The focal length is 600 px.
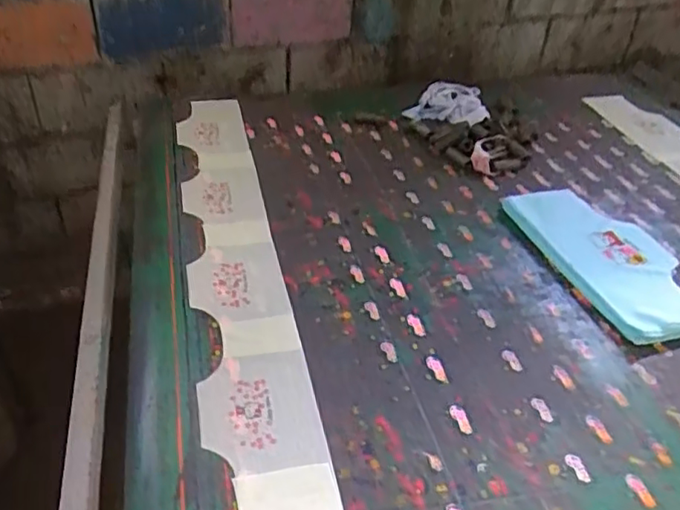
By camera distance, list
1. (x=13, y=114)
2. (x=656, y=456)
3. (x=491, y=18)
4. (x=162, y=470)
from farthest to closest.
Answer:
(x=491, y=18) > (x=13, y=114) > (x=656, y=456) > (x=162, y=470)

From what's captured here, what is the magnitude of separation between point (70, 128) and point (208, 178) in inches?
35.25

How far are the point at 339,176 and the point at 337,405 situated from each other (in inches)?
19.71

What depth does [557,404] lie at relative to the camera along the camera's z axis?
73.7 centimetres

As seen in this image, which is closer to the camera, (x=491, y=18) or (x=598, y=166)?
(x=598, y=166)

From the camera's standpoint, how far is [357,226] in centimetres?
98.2

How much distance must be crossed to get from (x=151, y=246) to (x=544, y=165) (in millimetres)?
744

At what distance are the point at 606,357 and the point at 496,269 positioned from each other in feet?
0.651

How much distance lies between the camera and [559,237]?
951mm

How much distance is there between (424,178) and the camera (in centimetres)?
109.0

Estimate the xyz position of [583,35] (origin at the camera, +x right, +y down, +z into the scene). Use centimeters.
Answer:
(87.3, -79.2, 223.2)

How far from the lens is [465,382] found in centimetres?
74.8

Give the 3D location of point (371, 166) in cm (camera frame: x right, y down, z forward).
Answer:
(5.7, -16.1, 109.5)

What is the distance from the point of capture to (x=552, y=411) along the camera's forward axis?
724 millimetres

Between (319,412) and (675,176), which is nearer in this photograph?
(319,412)

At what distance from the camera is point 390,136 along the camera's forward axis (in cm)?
124.0

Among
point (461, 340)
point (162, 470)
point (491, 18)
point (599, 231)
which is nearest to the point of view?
point (162, 470)

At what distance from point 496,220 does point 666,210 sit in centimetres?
29.3

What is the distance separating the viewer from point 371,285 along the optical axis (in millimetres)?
866

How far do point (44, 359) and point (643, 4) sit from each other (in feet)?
7.842

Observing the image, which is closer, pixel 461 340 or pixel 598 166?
pixel 461 340

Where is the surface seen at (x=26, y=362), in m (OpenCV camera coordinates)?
(-0.918, 0.315, 1.670)

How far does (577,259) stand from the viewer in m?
0.917
